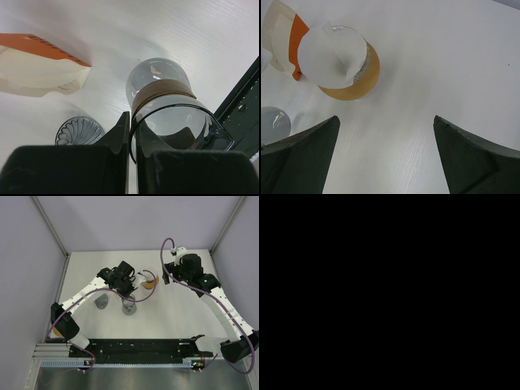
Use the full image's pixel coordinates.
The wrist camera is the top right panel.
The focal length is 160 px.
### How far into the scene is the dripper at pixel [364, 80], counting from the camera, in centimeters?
27.7 cm.

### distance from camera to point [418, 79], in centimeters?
43.0 cm.

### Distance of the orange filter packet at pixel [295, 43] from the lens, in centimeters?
33.8 cm.

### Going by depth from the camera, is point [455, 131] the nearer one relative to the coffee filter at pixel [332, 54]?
Yes.

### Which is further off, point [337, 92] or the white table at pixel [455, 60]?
The white table at pixel [455, 60].

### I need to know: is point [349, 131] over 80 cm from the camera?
No.

